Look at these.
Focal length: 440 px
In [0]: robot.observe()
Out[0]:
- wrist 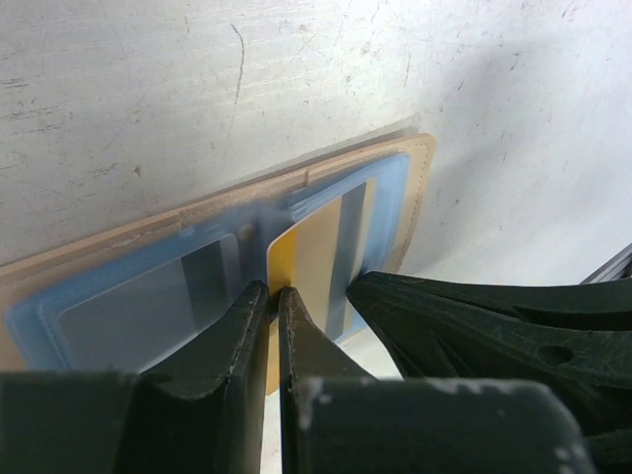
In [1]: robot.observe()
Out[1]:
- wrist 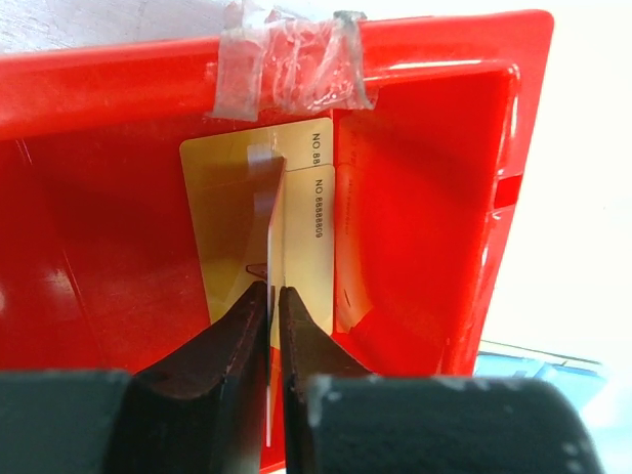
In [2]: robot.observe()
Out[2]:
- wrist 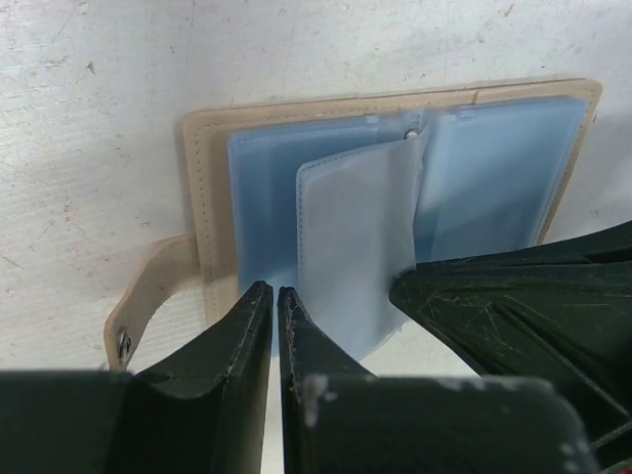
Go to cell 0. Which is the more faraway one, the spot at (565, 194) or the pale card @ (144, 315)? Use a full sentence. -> From the camera's viewpoint, the farther of the spot at (565, 194) and the pale card @ (144, 315) is the spot at (565, 194).
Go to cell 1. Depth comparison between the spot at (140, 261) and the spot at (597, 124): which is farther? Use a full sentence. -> Between the spot at (140, 261) and the spot at (597, 124), the object deeper in the scene is the spot at (597, 124).
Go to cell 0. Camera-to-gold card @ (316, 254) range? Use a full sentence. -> Measured from the camera, the gold card @ (316, 254) is 16.3 centimeters away.
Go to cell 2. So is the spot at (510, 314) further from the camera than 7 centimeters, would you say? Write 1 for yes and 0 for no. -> 1
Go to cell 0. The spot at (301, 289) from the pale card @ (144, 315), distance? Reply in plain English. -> Straight-line distance, the spot at (301, 289) to the pale card @ (144, 315): 5.9 centimeters.
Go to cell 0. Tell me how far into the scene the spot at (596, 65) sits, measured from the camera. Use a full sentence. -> Seen from the camera, the spot at (596, 65) lies at a depth of 25.5 centimeters.
